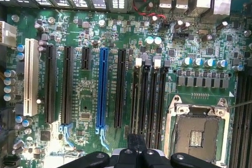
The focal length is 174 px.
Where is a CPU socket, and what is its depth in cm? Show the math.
Pixel: (198, 135)
Opposite edges: (165, 129), (228, 133)
Size in pixels = √((228 - 165)² + (133 - 129)²) = 63 px
True size ≈ 7.8 cm
Depth = focal length · true size / size in pixels = 174 · 7.8 / 63 = 21.5 cm
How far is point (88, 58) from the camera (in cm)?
19.4
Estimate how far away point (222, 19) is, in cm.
18.4
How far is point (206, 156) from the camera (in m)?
0.21
